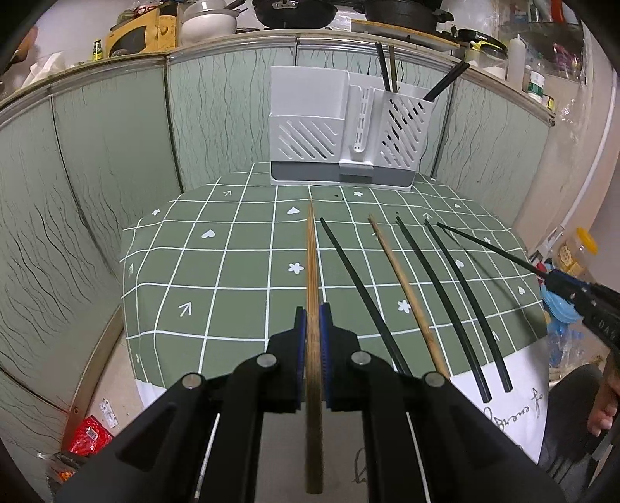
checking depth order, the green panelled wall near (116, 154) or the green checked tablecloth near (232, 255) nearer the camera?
green checked tablecloth
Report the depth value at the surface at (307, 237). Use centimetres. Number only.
25.8
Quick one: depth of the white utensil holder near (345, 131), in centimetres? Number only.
30.5
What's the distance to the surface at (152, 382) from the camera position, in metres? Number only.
0.142
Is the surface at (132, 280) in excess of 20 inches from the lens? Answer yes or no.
No.
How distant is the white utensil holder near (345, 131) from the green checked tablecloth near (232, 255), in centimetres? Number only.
23.0
